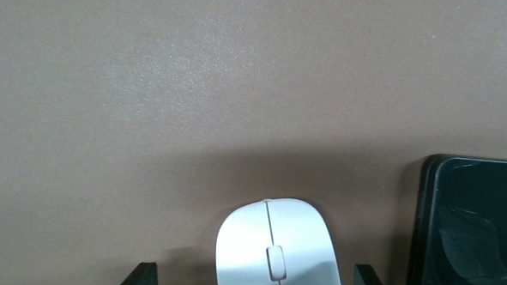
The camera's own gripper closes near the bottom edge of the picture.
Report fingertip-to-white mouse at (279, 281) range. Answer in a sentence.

Measured from the fingertips, the white mouse at (279, 281) is 0.6 in away.

